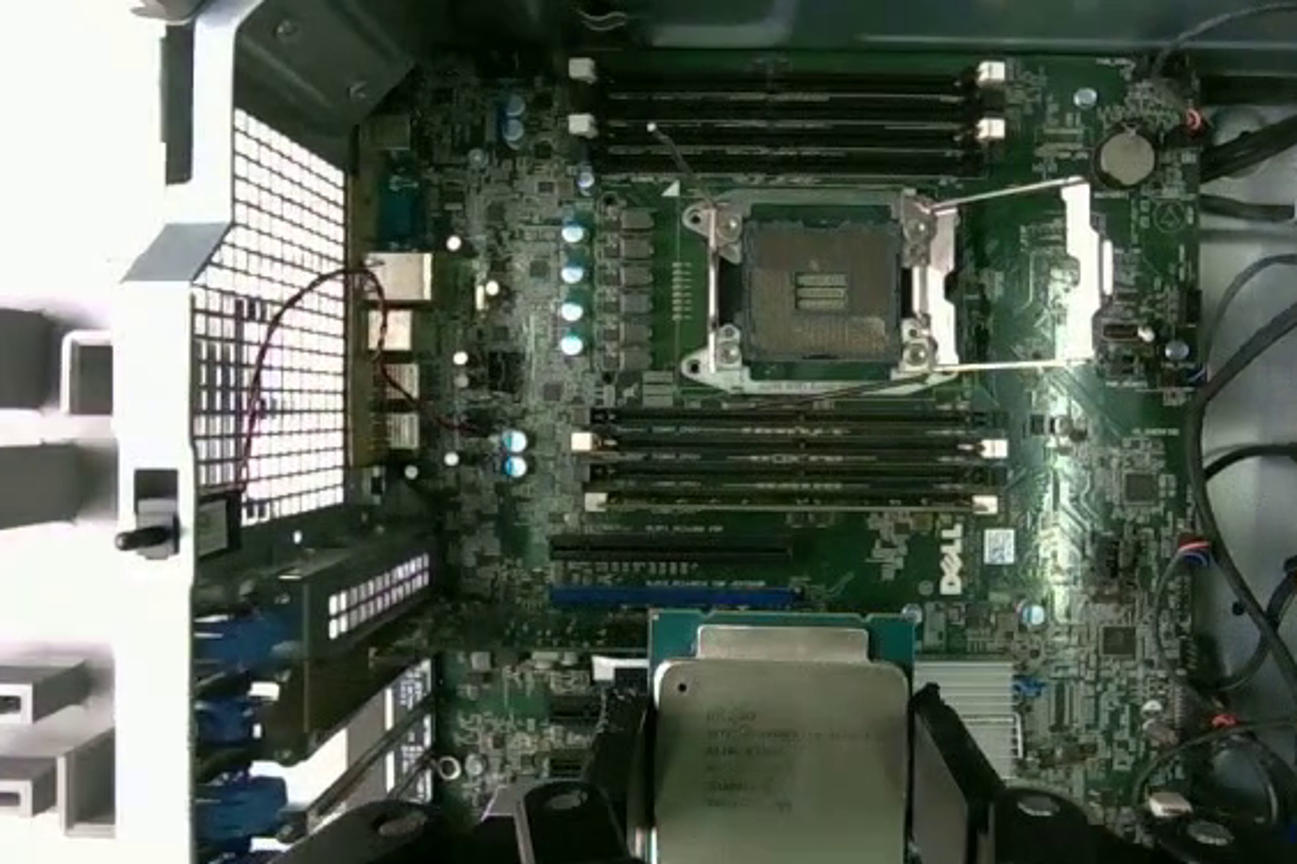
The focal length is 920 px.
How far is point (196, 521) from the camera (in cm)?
19.7
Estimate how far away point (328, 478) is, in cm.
29.7
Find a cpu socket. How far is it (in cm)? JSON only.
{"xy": [825, 279], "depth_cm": 34.1}
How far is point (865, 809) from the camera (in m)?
0.151
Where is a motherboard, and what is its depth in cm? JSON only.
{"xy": [775, 332], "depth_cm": 34.1}
